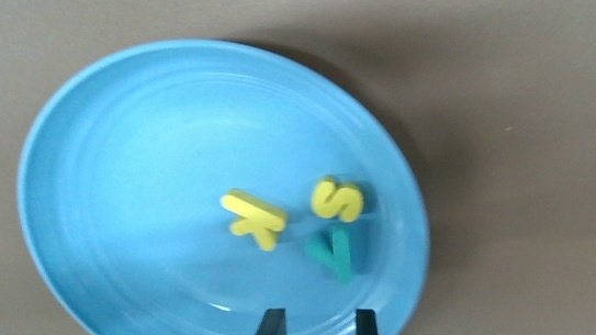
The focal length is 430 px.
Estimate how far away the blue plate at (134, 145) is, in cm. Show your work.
Actual span ≈ 19.3 cm
Edge pixels: (18, 186), (428, 241)
Apparent span = √((428 − 18)² + (241 − 186)²) = 414 px
Depth = focal length × actual span ÷ apparent span = 430 × 19.3 ÷ 414 = 20.0 cm
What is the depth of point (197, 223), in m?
0.220
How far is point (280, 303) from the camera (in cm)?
23.7
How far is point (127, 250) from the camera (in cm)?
22.6
